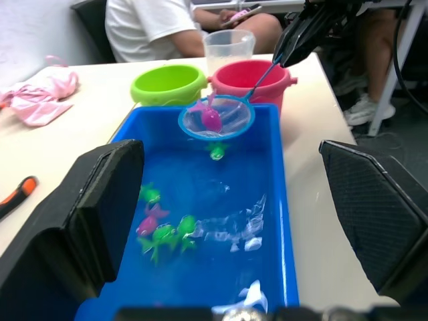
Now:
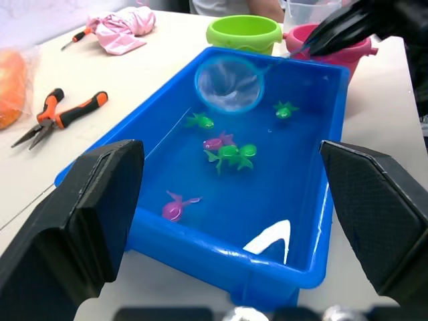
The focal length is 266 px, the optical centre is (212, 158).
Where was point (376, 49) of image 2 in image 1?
[295, 79]
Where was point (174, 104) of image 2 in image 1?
hidden
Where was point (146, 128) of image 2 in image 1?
hidden
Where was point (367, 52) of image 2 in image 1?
[289, 83]
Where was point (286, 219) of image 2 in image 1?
[255, 281]
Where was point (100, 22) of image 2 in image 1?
[15, 95]
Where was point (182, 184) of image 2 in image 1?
[136, 272]
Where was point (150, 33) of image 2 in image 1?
[75, 93]
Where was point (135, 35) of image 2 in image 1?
[58, 100]
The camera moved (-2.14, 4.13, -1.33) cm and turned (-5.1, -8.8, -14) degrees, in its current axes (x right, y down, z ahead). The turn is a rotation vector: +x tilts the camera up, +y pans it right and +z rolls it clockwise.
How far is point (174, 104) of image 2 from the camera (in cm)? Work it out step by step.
Match in image 1: hidden, so can't triangulate
Depth by eye ≈ 30.7 cm
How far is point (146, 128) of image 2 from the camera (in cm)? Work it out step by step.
Match in image 1: hidden, so can't triangulate
Depth by eye ≈ 26.9 cm
